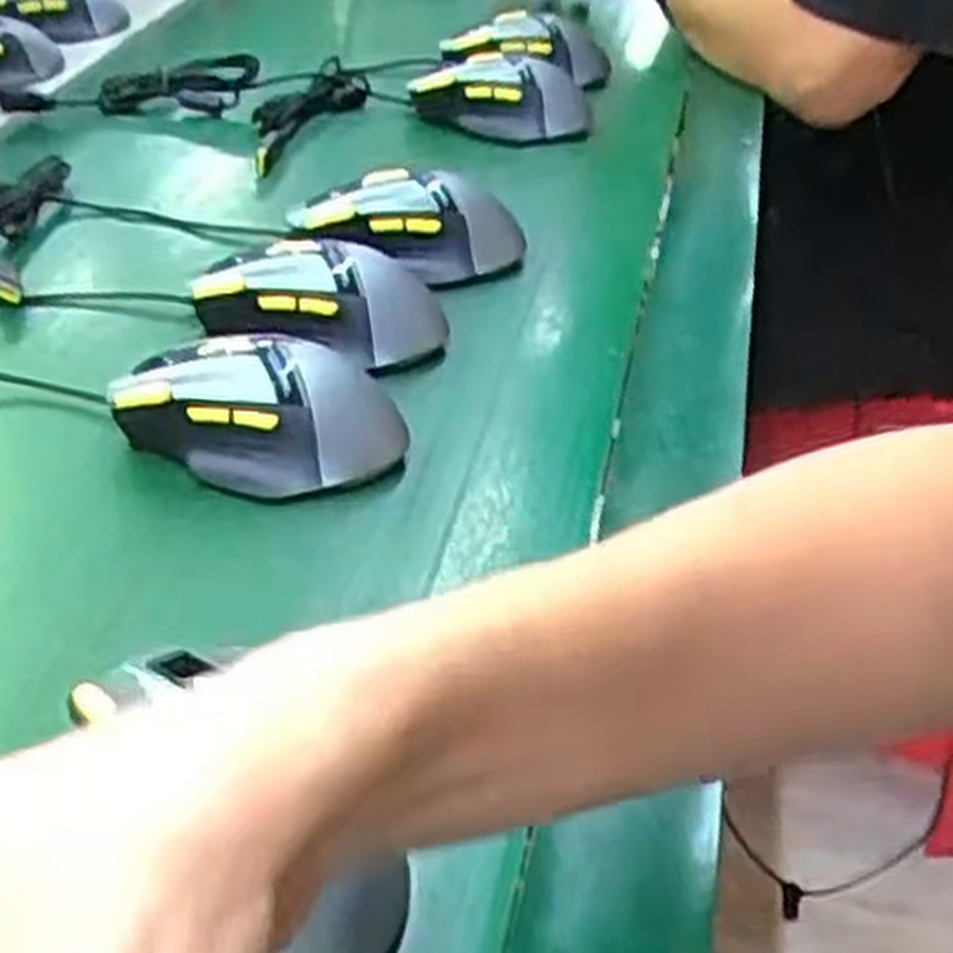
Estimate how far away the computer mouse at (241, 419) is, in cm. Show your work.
Edge pixels: (112, 417), (403, 417)
Real size: about 11.4 cm
Apparent size = 403 - 112 = 291 px
Focal length: about 1290 px
Distance from the camera = focal length * real size / apparent size = 1290 * 11.4 / 291 = 50.5 cm
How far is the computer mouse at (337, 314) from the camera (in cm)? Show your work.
Edge pixels: (191, 281), (448, 339)
Real size: about 11.9 cm
Apparent size = sqrt((448 - 191)^2 + (339 - 281)^2) = 263 px
Distance from the camera = focal length * real size / apparent size = 1290 * 11.9 / 263 = 58.4 cm
